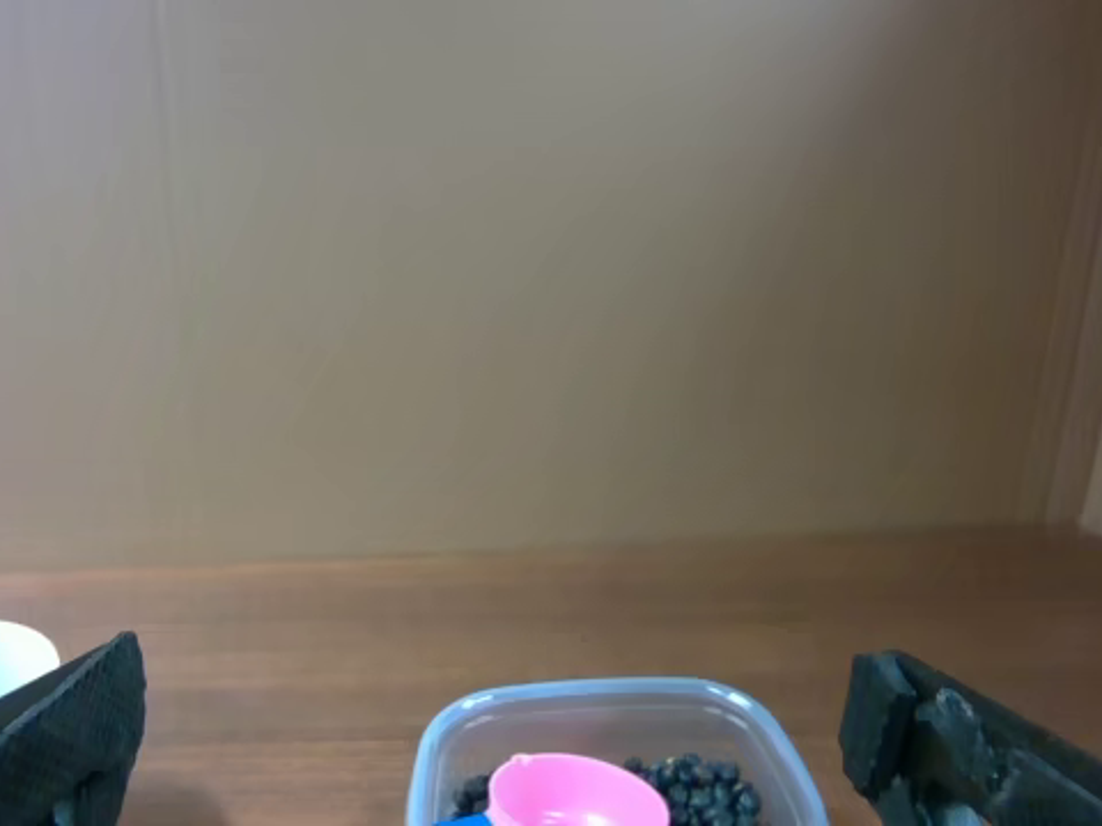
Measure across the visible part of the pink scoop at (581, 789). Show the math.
Actual span ≈ 6.9 cm
Edges: (490, 789), (655, 789)
Span in the image = 655 − 490 = 165 px
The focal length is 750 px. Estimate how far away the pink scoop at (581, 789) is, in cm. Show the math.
Distance from the camera = focal length × actual span / span in the image = 750 × 6.9 / 165 = 31.4 cm
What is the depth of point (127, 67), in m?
0.538
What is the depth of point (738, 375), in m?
0.621
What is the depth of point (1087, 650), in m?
0.486
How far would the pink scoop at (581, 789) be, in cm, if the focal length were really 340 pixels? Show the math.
Distance from the camera = focal length × actual span / span in the image = 340 × 6.9 / 165 = 14.2 cm
